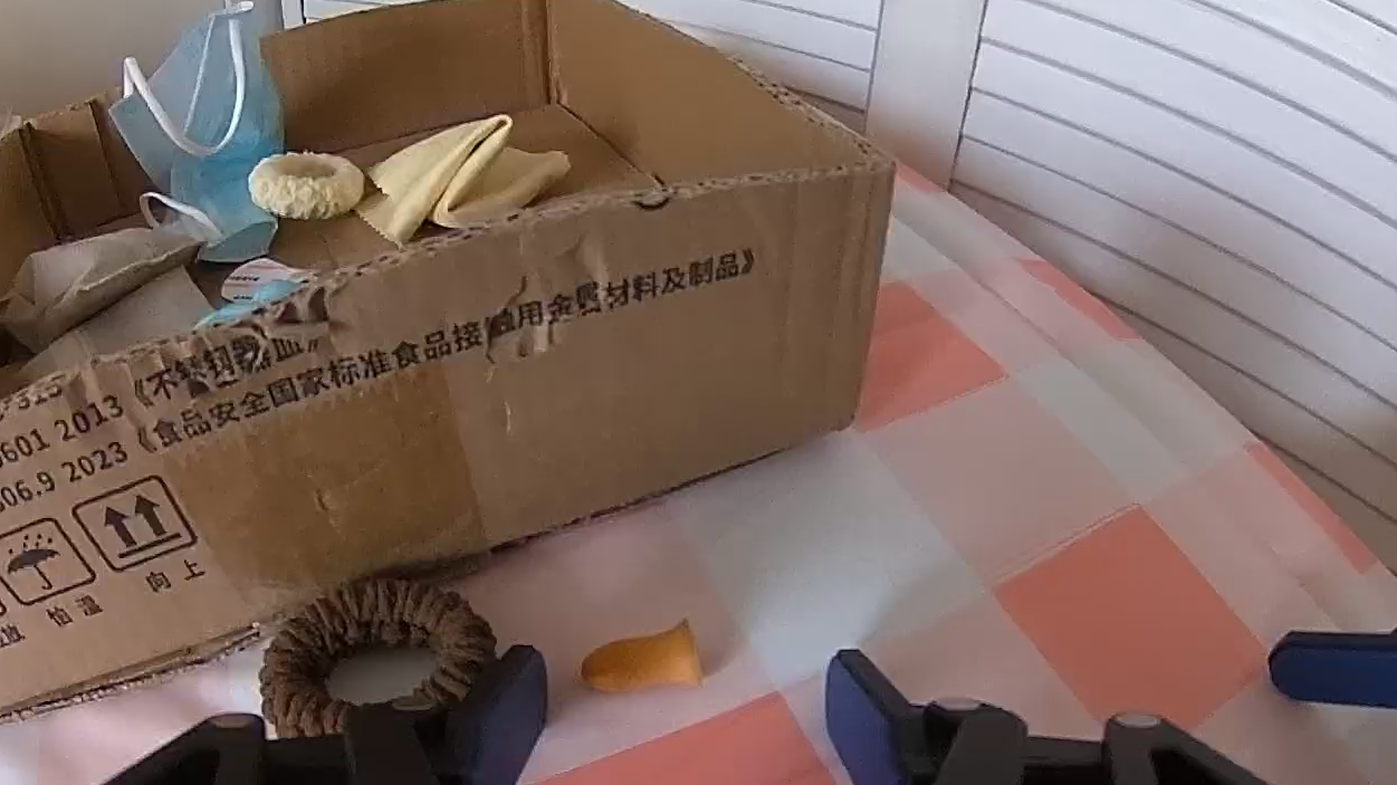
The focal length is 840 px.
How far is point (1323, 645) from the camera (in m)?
0.13
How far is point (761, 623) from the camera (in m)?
0.17
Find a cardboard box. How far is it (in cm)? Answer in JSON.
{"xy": [520, 401], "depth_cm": 14.7}
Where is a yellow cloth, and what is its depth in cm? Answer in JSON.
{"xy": [476, 178], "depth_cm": 22.3}
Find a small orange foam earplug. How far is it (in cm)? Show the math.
Location: (643, 663)
Edge pixels: (581, 683), (699, 651)
Size in pixels = sqrt((699 - 581)^2 + (683 - 651)^2) = 122 px
Actual size: about 2.3 cm
Depth = focal length * actual size / size in pixels = 840 * 2.3 / 122 = 15.8 cm
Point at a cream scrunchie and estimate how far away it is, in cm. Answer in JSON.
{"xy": [306, 189], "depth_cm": 23.9}
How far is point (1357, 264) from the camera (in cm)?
24.3
